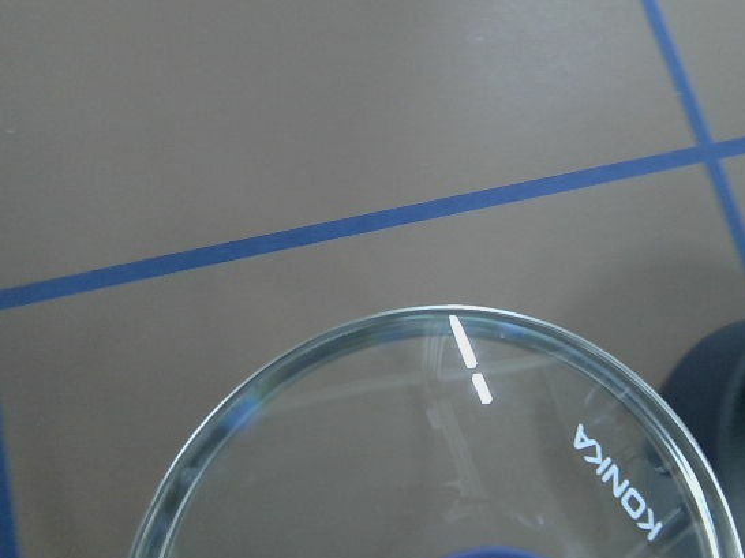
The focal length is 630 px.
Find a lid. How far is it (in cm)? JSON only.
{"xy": [523, 419], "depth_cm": 22.1}
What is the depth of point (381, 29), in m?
0.367
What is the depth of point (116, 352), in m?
0.316
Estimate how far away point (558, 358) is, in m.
0.214
